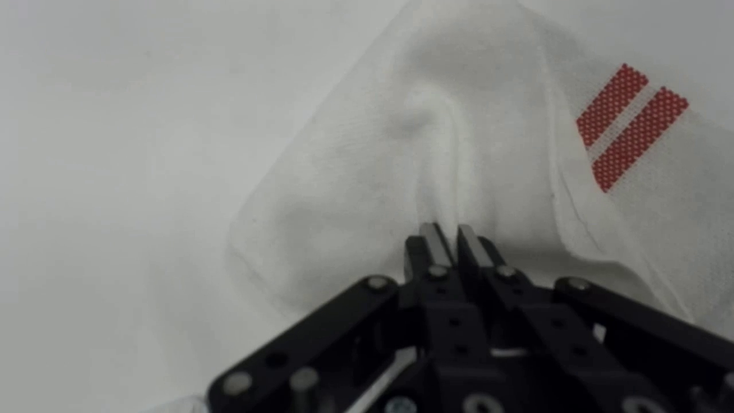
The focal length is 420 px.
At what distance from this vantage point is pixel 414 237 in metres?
0.166

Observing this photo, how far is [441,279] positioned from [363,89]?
8.7 centimetres

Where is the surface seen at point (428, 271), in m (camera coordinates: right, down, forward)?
(0.018, 0.019, 0.129)

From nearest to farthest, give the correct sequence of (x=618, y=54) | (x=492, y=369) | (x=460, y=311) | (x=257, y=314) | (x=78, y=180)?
(x=492, y=369), (x=460, y=311), (x=618, y=54), (x=257, y=314), (x=78, y=180)

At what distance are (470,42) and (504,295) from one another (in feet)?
0.324

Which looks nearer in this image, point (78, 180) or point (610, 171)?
point (610, 171)

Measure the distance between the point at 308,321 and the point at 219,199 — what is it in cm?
13.3

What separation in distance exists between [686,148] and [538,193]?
53 millimetres

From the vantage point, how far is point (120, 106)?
0.757ft

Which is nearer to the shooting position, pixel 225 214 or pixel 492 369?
pixel 492 369

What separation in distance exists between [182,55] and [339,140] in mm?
106

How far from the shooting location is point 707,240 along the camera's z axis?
152mm

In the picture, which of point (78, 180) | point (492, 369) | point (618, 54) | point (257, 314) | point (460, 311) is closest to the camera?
point (492, 369)

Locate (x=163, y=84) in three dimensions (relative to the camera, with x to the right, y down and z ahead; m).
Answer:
(-0.108, -0.066, 0.222)

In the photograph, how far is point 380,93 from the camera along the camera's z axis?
0.170 metres

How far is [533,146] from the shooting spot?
0.534ft

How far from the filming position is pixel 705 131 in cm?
15.0

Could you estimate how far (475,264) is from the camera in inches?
5.49

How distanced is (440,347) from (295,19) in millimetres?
168

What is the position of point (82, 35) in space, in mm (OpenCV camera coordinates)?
(-160, -97, 236)

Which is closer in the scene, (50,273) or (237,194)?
(237,194)

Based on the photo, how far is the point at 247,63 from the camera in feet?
0.678

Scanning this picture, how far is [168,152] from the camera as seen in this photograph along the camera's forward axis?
0.733 feet
